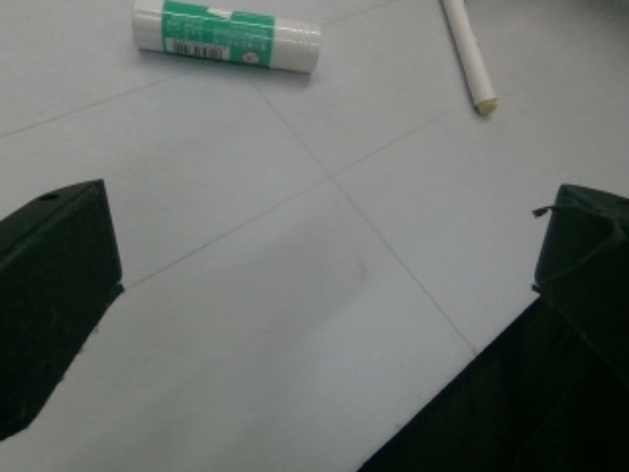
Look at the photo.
The photo places the glue stick at (227, 36) at a depth of 215 millimeters.
Looking at point (183, 77) and point (254, 294), the one further back is point (183, 77).
The depth at point (427, 20) is 290 millimeters.
Between point (162, 297) and point (215, 128), the object deeper in the scene is point (215, 128).
Point (521, 162) sits 249 millimeters from the camera.
Along the camera's viewing axis, point (295, 278) is 183 millimeters out.
The distance of the glue stick at (227, 36) from point (183, 77) is about 31 millimeters.
